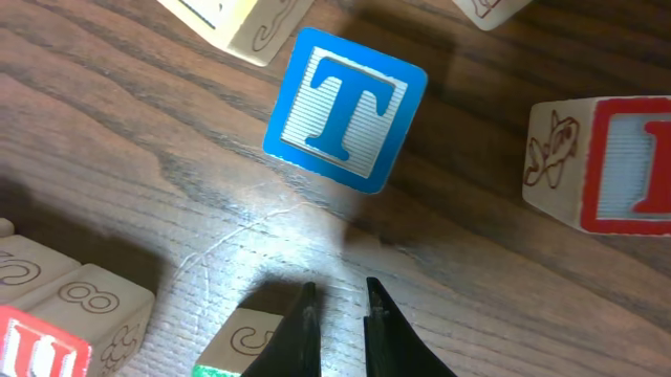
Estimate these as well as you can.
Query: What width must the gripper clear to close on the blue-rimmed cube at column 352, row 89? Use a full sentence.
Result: To fit around the blue-rimmed cube at column 352, row 89, the fingers should spread 30 mm.
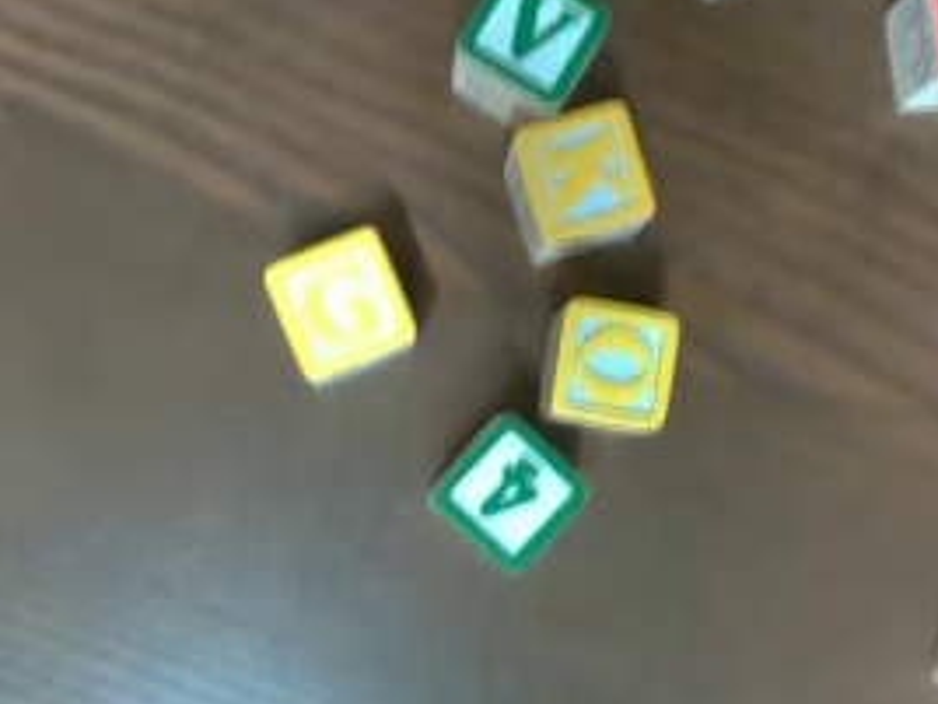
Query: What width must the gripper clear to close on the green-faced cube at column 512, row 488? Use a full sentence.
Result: To fit around the green-faced cube at column 512, row 488, the fingers should spread 31 mm.
